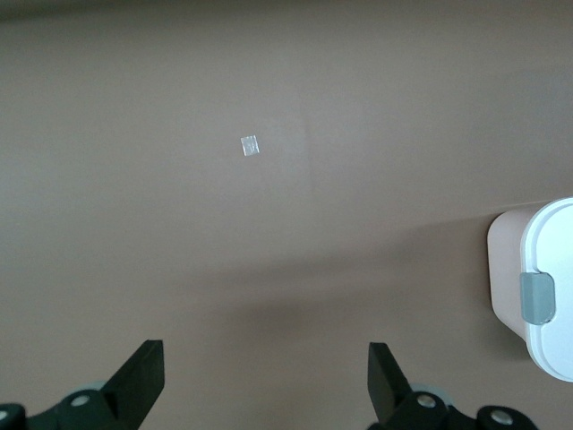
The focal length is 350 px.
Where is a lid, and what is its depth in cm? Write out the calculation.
Pixel: (548, 235)
Opposite edges: (547, 206), (547, 371)
Size in pixels = 371 - 206 = 165 px
True size ≈ 21.1 cm
Distance from the camera = focal length × true size / size in pixels = 350 × 21.1 / 165 = 44.8 cm
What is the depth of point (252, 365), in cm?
59.0
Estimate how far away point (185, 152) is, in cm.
55.5
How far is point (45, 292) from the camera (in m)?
0.583
